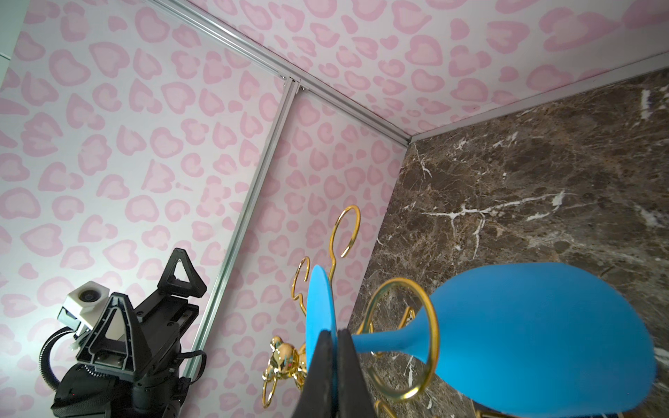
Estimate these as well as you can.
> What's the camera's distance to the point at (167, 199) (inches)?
approximately 24.0 inches
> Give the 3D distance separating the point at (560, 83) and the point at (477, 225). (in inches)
approximately 10.0 inches
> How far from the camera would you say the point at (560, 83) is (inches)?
approximately 15.2 inches
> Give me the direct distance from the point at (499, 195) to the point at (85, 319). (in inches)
approximately 24.8 inches
